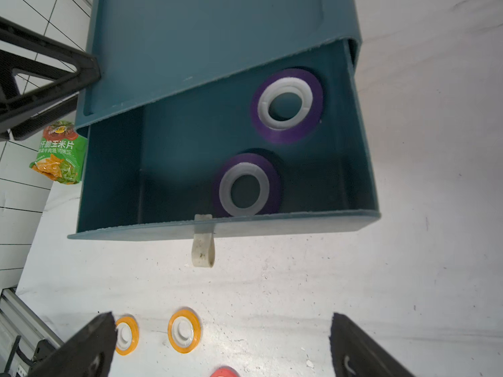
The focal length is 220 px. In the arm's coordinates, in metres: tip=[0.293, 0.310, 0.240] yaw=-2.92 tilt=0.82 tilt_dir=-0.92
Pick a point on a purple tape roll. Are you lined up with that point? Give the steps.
Purple tape roll: at (298, 82)
Going straight down, the gripper lands at: (293, 285)
Offset right in the picture ≈ 0.036 m
Offset up in the picture ≈ 0.158 m
Picture right, in the arm's axes = (cos(yaw), sin(yaw)) = (cos(-2.92), sin(-2.92)) = (-0.976, -0.220)
Picture up, in the arm's axes = (-sin(yaw), cos(yaw)) = (0.220, -0.976)
Move = offset right × picture right + offset up × picture up = 0.036 × (-0.976, -0.220) + 0.158 × (0.220, -0.976) = (0.000, -0.162) m
Goal = tip + move = (0.293, 0.310) + (0.000, -0.162) = (0.293, 0.148) m
Distance to move = √(0.000² + (-0.162)²) = 0.162 m
Lined up (within 0.02 m)? 0.162 ≥ 0.02, so no
